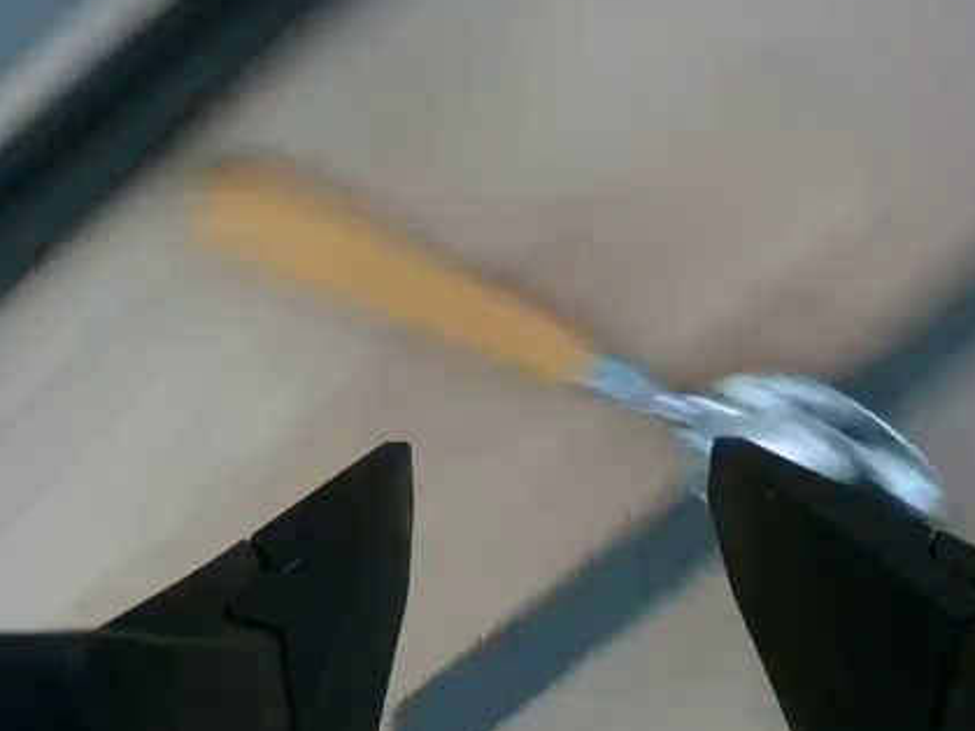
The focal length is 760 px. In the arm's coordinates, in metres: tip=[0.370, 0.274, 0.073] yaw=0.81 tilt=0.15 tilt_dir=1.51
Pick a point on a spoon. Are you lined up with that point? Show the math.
Spoon: pixel (552, 350)
Going straight down, the gripper lands at: (499, 346)
Offset right in the image ~ 0.013 m
Offset up in the image ~ -0.001 m
Image right, in the arm's axes = (cos(yaw), sin(yaw)) = (cos(0.81), sin(0.81)) = (0.689, 0.724)
Image up, in the arm's axes = (-sin(yaw), cos(yaw)) = (-0.724, 0.689)
Move = offset right * image right + offset up * image up = 0.013 * (0.689, 0.724) + (-0.001) * (-0.724, 0.689) = (0.010, 0.009) m
Goal = tip + move = (0.370, 0.274) + (0.010, 0.009) = (0.380, 0.283) m
Length of the move = sqrt(0.010**2 + 0.009**2) = 0.013 m
Lined up (within 0.02 m)? 0.013 < 0.02, so yes
